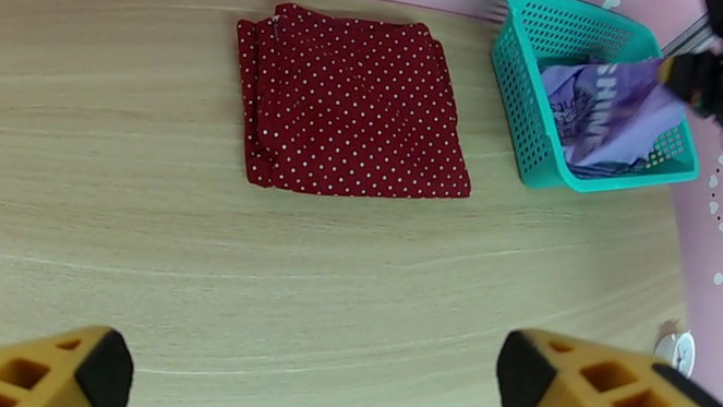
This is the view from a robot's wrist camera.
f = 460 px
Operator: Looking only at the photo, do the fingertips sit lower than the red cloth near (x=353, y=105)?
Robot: yes
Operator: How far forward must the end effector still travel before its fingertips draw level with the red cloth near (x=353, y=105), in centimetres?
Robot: approximately 35 centimetres
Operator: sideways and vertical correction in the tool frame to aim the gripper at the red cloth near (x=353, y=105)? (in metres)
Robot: right by 0.04 metres and down by 0.09 metres
